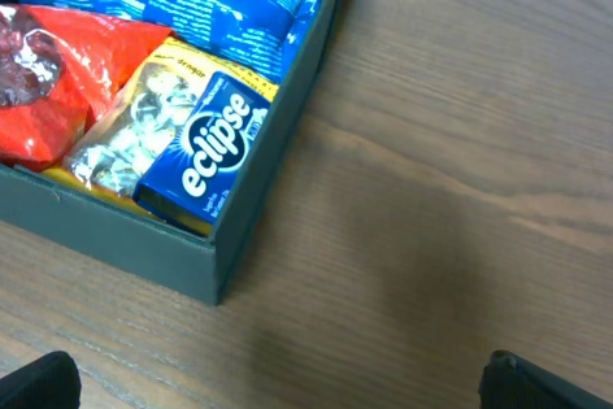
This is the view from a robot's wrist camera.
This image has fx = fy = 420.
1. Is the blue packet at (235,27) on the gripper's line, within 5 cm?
No.
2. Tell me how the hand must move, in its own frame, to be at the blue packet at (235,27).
Left: 2.2 cm, then up: 7.7 cm, then forward: 18.5 cm.
